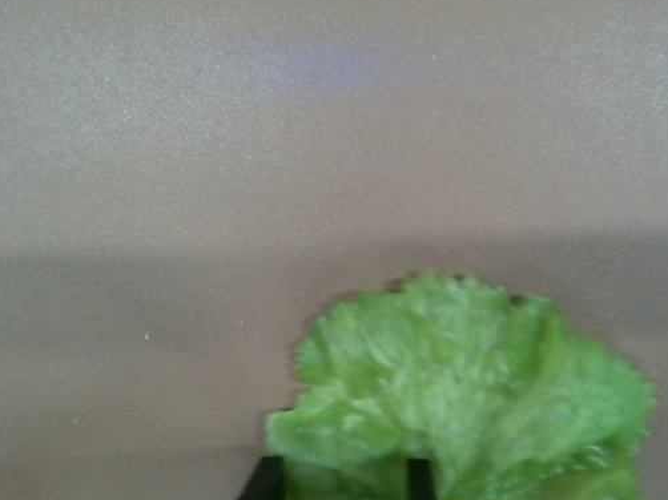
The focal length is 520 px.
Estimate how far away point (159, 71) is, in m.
0.141
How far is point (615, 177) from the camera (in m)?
0.145
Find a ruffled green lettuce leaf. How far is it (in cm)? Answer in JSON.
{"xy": [487, 392], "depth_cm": 14.4}
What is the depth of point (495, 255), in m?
0.150
